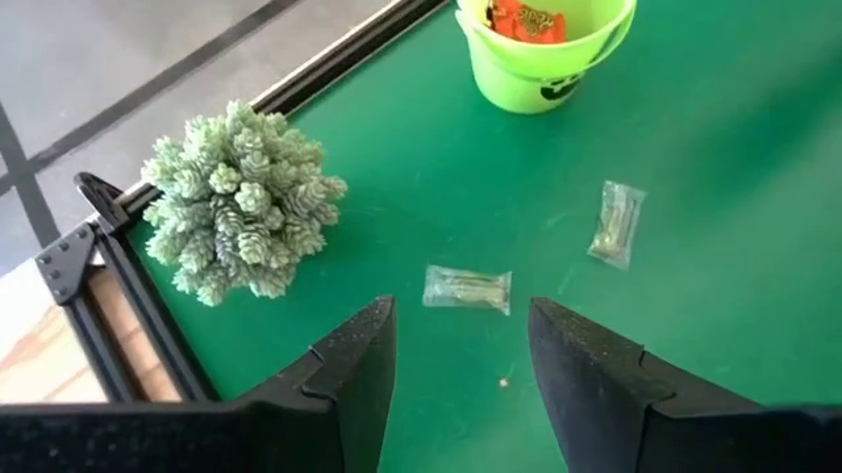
Robot, how far forward along the tool axis is the red candy packet from your fingertips?
A. 0.109 metres
B. 0.355 metres
C. 0.197 metres
Answer: B. 0.355 metres
left shift needed to align gripper with the red candy packet?
A. Yes
B. No
Answer: B. No
wrist cam says up or down from the gripper's centerline for the red candy packet?
A. up
B. down
Answer: A. up
